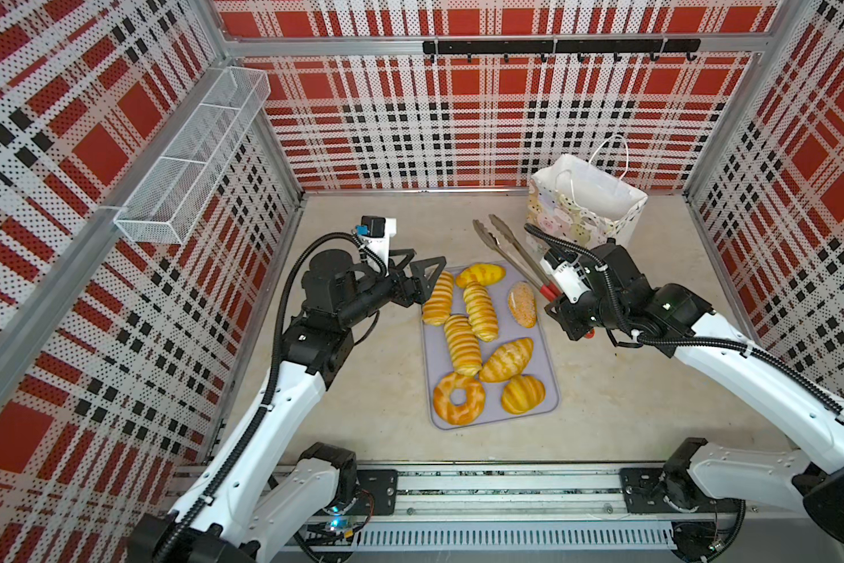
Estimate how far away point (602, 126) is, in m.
1.121
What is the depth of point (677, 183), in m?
1.249
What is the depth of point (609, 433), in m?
0.820
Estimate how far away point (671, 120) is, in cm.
109.3
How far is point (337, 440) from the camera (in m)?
0.807
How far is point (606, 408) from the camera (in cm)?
84.9
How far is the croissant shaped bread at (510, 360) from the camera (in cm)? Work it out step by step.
Opposite edges: (489, 381), (531, 339)
Actual span ≈ 12.7 cm
Apparent span = √((531 - 489)² + (381 - 339)²) = 59 px
Focal length ≈ 420 px
Depth = focal length × actual span / apparent span = 420 × 12.7 / 59 = 90.4 cm
